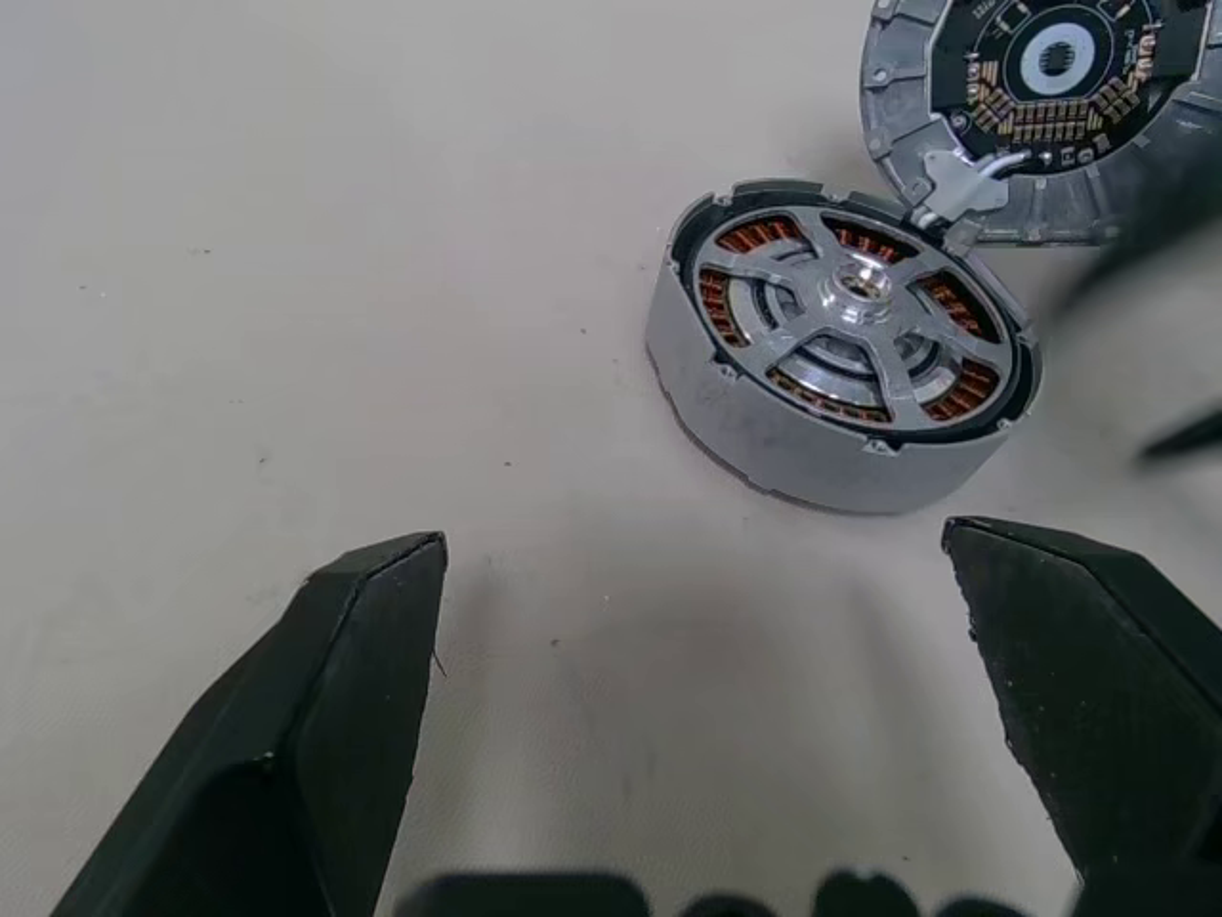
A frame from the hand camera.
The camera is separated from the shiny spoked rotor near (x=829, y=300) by 16.6 cm.
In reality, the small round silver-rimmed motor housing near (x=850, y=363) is 8.5 cm wide.
